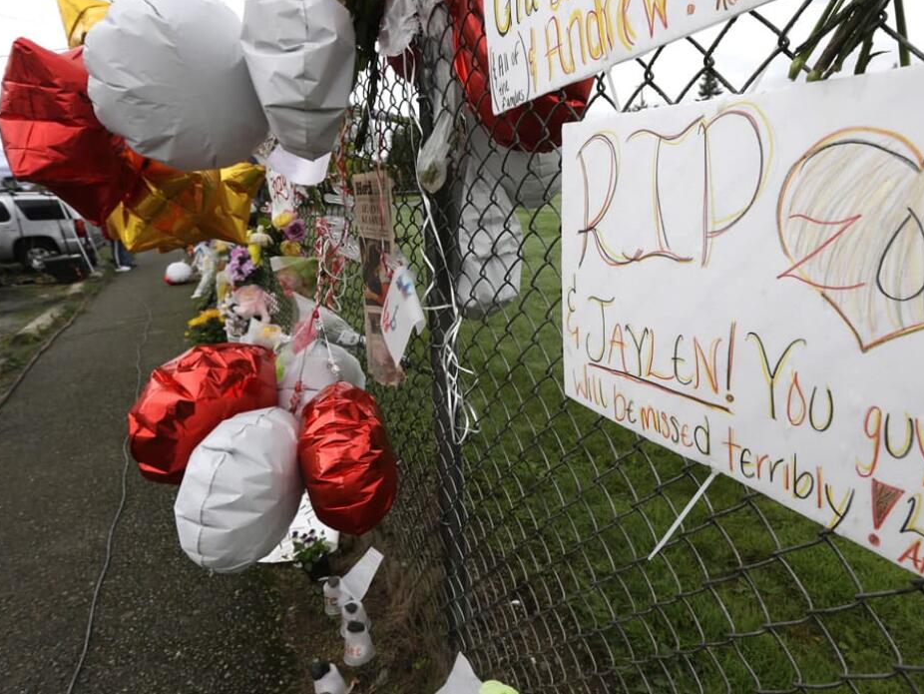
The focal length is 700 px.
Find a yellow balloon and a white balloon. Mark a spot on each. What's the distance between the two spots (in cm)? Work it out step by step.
Yellow balloon: at (187, 209), depth ≈ 193.1 cm
White balloon: at (298, 57), depth ≈ 125.6 cm
Difference in the image plane ≈ 58.5 cm
Depth difference = 193.1 - 125.6 = 67.5 cm
Distance = sqrt(difference in the image plane^2 + depth difference^2) = sqrt(58.5^2 + 67.5^2) = 89.3 cm
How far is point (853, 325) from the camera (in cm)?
72.5
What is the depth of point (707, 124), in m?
0.82
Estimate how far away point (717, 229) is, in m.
0.83
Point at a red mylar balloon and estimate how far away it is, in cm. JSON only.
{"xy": [60, 131], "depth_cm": 138.6}
